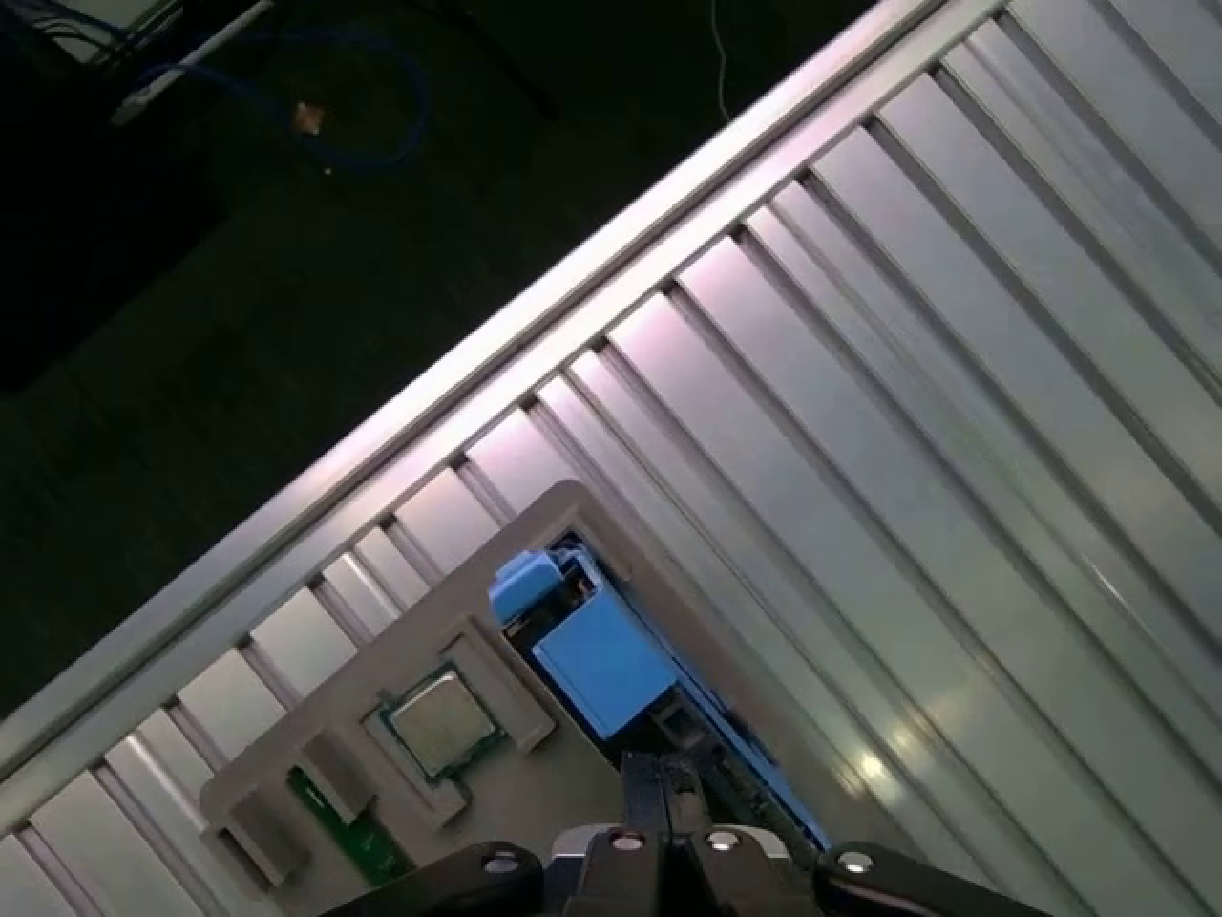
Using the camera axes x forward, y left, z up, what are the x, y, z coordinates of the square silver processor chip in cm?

29.8, 6.6, -10.2

